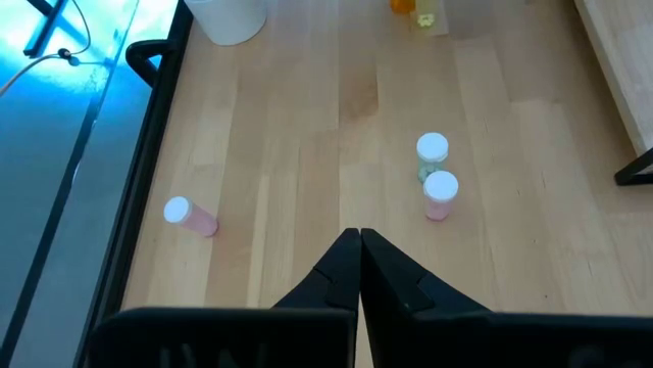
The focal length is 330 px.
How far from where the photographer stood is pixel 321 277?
0.07 meters

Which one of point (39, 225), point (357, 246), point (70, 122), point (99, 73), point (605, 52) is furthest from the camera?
point (99, 73)

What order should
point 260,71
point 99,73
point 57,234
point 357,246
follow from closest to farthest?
1. point 357,246
2. point 260,71
3. point 57,234
4. point 99,73

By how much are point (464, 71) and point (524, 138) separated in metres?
0.11

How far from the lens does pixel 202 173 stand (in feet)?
1.33

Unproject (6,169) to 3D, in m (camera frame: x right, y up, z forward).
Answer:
(-1.624, 0.093, 1.645)

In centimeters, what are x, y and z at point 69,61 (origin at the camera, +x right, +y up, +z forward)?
(-151.4, 73.2, 190.4)

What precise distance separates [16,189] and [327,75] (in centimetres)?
189.1

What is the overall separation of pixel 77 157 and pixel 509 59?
1822mm

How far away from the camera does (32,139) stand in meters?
1.70

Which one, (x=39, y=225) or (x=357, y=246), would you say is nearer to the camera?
(x=357, y=246)

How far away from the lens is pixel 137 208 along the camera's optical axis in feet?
1.28

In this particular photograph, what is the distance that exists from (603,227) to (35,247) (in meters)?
1.88

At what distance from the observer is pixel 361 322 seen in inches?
11.73

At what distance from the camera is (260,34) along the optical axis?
0.49 meters

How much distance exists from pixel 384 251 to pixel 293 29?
0.47 m

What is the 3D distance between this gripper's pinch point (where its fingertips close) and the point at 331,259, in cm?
3.1

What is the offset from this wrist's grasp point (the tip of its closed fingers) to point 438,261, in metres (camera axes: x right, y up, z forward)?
(0.090, -0.049, 0.195)

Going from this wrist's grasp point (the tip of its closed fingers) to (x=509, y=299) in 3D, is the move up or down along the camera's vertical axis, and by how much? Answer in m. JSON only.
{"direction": "down", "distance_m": 0.076}

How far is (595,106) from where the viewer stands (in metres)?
0.33

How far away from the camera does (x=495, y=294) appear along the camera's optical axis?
0.930 feet

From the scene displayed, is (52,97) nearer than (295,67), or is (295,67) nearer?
(295,67)

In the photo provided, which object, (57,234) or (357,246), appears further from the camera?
(57,234)

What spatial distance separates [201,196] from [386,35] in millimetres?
311

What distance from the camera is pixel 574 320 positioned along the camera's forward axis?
3.5 centimetres

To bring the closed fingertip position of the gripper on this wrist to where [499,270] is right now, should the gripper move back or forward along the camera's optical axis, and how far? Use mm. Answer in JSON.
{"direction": "forward", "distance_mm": 181}

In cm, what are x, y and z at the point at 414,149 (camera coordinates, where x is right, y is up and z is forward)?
(9.2, 4.1, 35.6)
